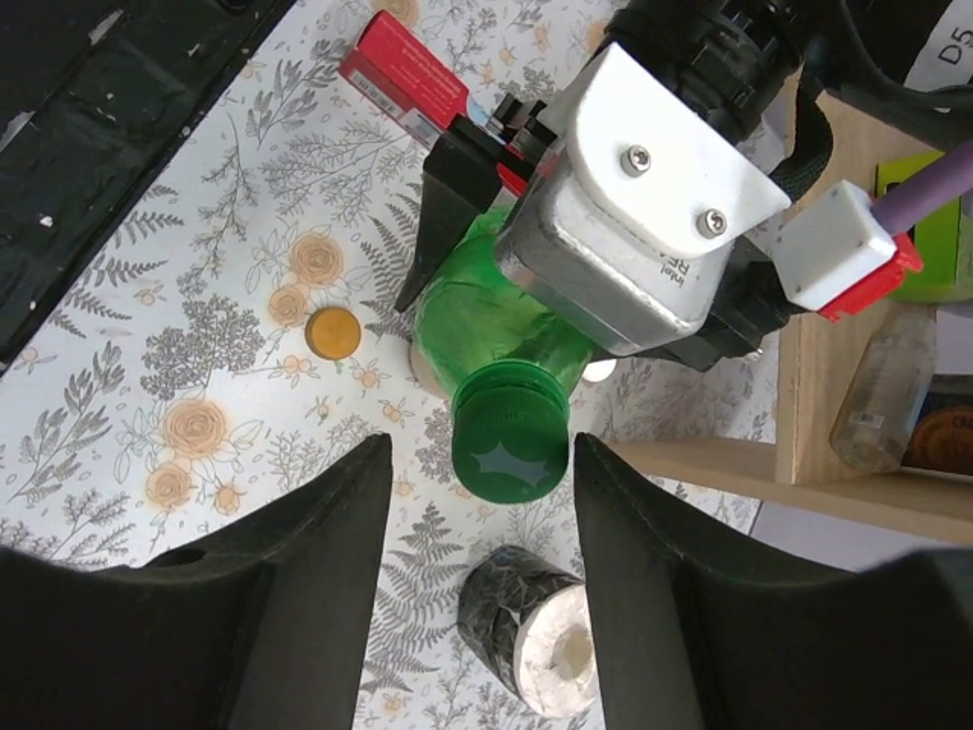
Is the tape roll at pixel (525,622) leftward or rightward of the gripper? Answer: Right
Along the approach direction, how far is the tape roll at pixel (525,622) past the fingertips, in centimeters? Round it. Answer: Around 6cm
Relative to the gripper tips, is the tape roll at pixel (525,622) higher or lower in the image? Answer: Lower
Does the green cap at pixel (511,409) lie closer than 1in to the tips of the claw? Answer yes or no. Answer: Yes
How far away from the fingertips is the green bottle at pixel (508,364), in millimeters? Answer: Around 24mm
